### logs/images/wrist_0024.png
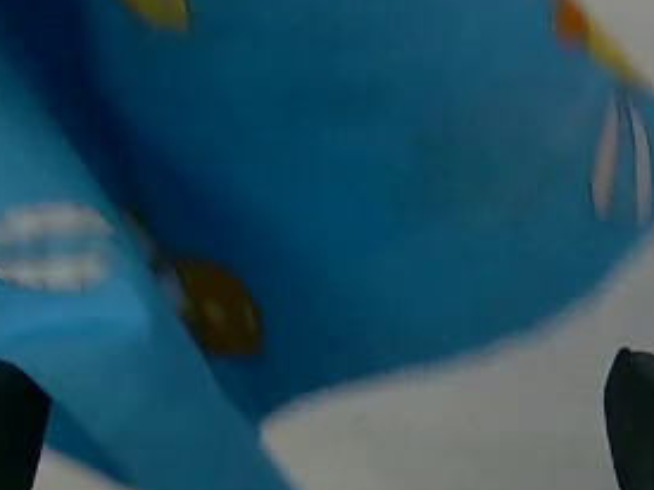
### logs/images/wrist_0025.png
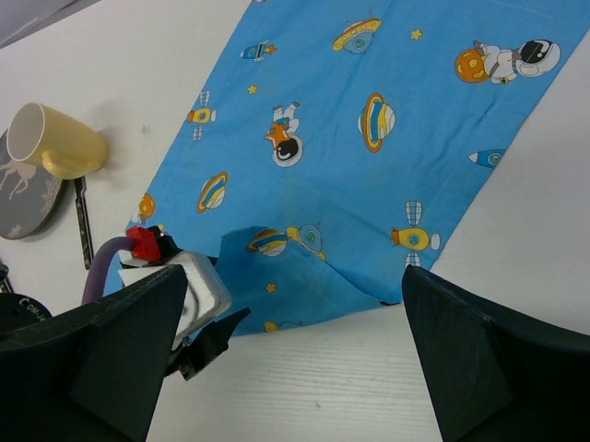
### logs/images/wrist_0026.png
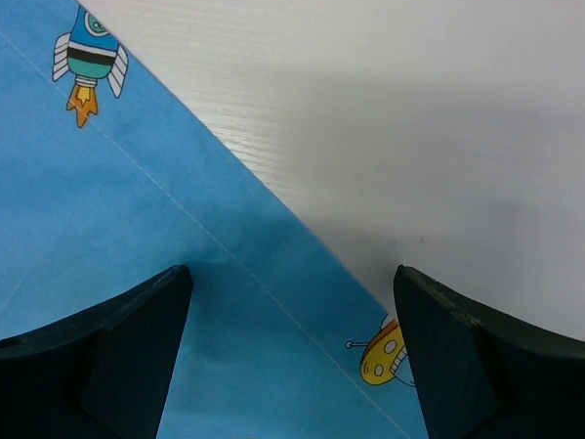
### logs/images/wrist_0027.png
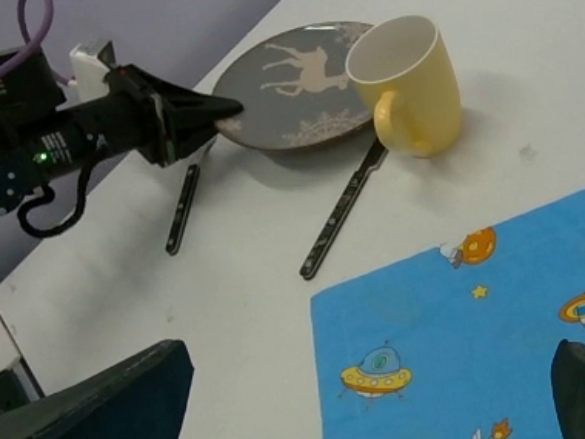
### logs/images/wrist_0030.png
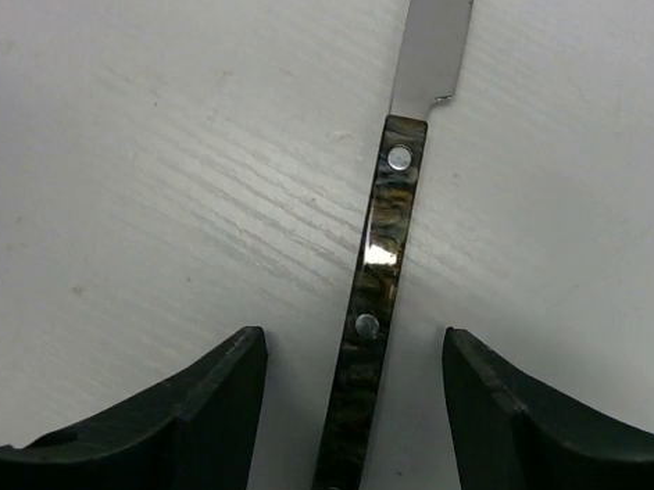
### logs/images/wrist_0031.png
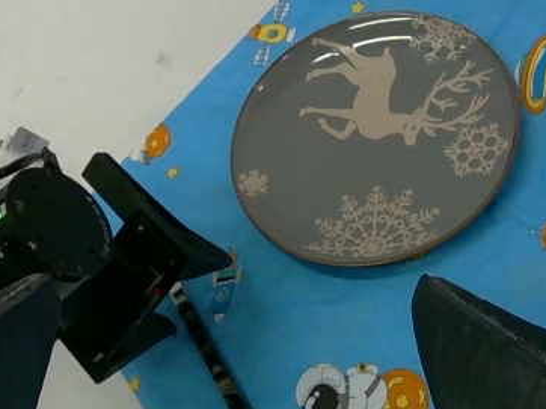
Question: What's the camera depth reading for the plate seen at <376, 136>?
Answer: about 45.0 centimeters

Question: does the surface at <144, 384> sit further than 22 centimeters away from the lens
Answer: yes

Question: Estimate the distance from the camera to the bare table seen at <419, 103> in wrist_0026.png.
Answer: about 14.2 centimeters

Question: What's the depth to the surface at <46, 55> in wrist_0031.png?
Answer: about 65.9 centimeters

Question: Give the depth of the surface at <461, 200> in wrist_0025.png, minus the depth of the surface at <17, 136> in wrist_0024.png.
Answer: 17.4 centimeters

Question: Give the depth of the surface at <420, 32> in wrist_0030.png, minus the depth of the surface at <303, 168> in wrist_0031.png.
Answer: -30.4 centimeters

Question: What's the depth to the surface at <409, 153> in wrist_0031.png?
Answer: about 43.4 centimeters

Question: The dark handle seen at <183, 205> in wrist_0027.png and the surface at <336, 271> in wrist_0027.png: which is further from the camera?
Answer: the dark handle seen at <183, 205> in wrist_0027.png

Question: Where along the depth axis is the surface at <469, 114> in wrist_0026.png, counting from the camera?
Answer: about 14.2 centimeters

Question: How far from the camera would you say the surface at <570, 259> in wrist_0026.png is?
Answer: about 14.9 centimeters

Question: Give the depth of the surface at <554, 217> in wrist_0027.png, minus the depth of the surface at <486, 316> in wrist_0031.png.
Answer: 32.2 centimeters

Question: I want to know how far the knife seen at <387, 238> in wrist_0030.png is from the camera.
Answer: about 14.7 centimeters

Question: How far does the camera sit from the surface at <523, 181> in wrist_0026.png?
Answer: about 14.5 centimeters

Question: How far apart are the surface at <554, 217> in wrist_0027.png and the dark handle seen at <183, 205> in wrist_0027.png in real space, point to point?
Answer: about 38.8 centimeters

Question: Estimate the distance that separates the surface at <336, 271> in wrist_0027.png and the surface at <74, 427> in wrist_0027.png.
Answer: about 42.3 centimeters

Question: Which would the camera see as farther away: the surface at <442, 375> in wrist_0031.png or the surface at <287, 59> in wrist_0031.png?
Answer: the surface at <287, 59> in wrist_0031.png

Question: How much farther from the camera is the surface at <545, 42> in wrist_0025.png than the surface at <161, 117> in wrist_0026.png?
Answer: 17.9 centimeters

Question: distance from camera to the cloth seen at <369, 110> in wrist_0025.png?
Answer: about 37.8 centimeters

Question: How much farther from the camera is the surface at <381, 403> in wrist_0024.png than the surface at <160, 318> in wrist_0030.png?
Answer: 32.3 centimeters

